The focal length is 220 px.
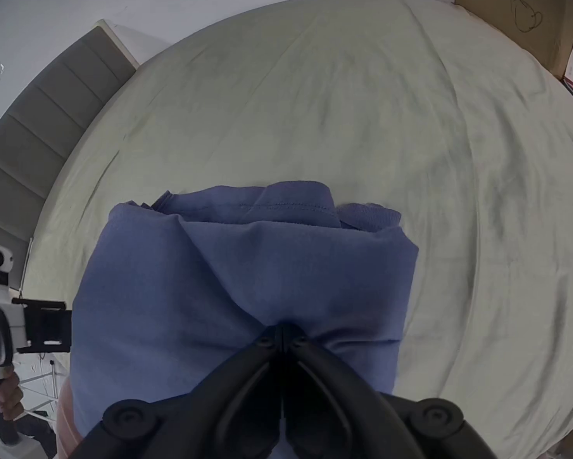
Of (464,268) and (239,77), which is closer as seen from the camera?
(464,268)

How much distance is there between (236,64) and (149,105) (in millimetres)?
188

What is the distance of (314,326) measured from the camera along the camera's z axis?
0.106m

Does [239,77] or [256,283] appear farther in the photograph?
[239,77]

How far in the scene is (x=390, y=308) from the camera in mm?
102

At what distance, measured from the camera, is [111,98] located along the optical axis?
63.6cm

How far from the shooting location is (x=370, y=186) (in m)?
0.140

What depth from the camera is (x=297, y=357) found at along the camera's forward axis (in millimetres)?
75

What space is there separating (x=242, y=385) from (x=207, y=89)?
13.57 inches

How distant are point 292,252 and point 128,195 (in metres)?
0.223

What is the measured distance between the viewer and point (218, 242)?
5.04 inches

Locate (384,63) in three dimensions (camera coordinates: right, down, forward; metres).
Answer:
(0.117, -0.198, 0.198)

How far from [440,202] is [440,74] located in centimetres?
18.6

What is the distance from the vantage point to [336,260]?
11.2cm

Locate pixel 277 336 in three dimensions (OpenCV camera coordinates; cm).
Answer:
(-0.4, 4.8, 9.1)

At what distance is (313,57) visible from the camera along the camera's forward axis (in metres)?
0.235

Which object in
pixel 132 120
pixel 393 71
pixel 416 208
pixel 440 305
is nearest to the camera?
pixel 440 305

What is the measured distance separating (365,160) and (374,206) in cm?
4.1

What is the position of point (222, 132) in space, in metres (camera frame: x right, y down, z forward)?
(-0.065, -0.101, 0.208)

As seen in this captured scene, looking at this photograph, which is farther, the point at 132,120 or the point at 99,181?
the point at 132,120

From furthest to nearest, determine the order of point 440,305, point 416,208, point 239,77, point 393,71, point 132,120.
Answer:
1. point 132,120
2. point 239,77
3. point 393,71
4. point 416,208
5. point 440,305

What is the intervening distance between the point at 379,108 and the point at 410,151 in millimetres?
56

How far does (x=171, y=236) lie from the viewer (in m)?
0.137
